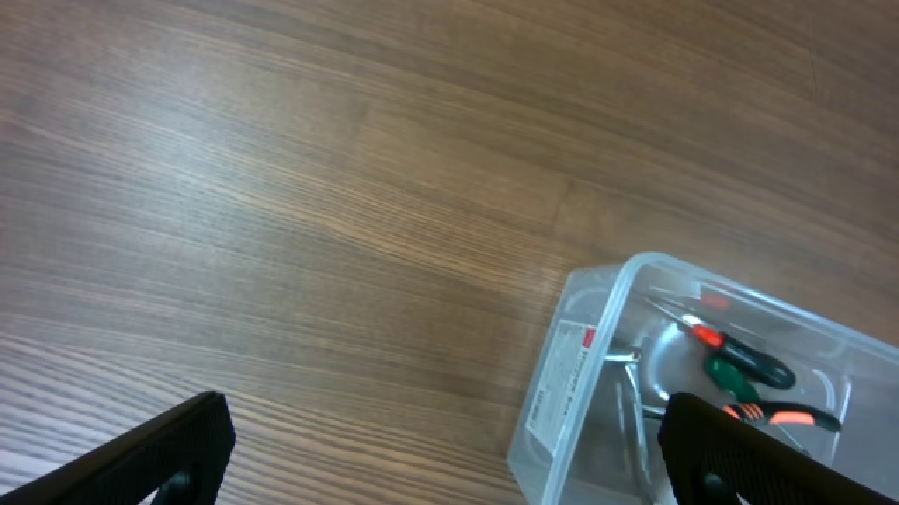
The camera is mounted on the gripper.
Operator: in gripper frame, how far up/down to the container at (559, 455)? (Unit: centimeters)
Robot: Shift 13.9 centimeters down.
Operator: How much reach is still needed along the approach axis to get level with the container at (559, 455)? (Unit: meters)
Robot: Roughly 0.107 meters ahead of the tips.
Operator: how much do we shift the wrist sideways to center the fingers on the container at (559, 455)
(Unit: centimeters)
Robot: Maybe 6.2 centimeters right.
